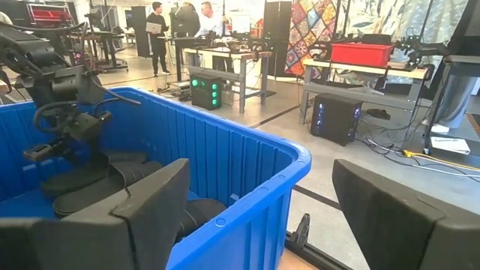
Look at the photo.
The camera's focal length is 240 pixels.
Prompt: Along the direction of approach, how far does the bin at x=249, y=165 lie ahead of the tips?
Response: 260 millimetres

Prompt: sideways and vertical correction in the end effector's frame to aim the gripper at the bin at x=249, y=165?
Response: right by 6 millimetres / down by 133 millimetres

